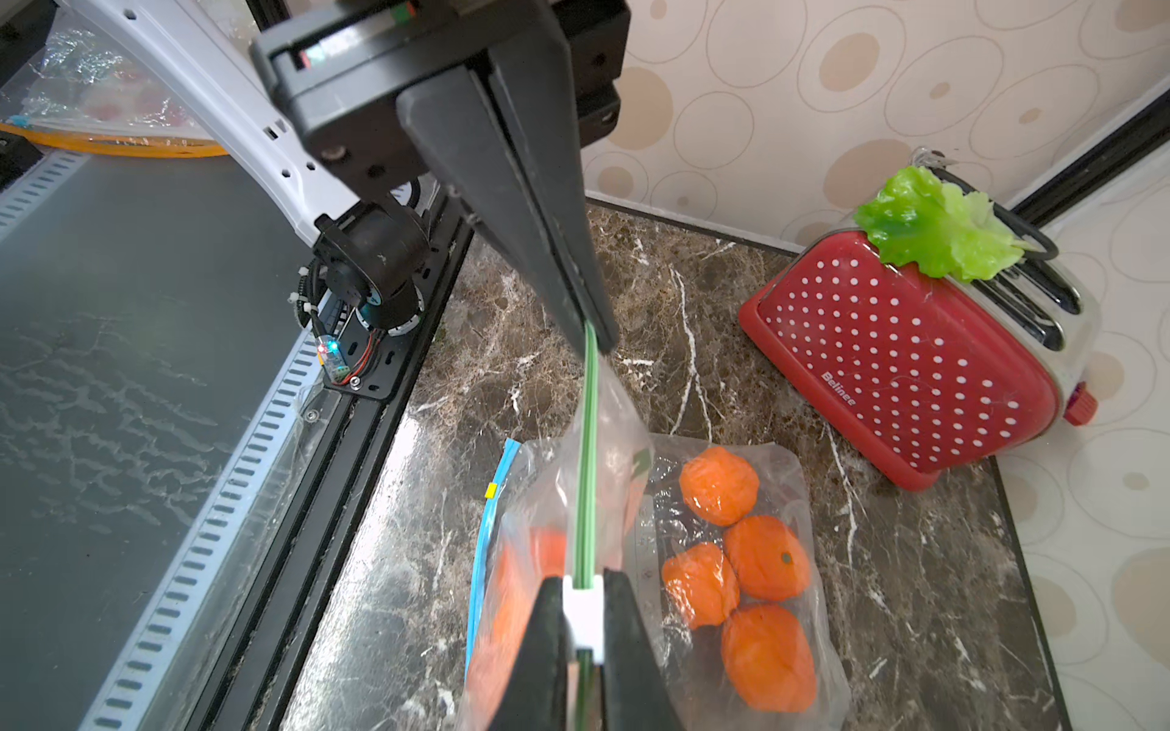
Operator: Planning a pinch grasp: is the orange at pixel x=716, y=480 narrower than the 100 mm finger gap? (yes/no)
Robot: Yes
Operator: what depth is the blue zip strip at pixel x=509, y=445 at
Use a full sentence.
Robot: The depth of the blue zip strip at pixel x=509, y=445 is 427 mm.
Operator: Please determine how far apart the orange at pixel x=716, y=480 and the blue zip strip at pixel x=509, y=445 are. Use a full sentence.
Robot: The straight-line distance between the orange at pixel x=716, y=480 and the blue zip strip at pixel x=509, y=445 is 208 mm.
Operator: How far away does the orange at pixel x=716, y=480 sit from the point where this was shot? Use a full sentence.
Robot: The camera is separated from the orange at pixel x=716, y=480 by 385 mm.
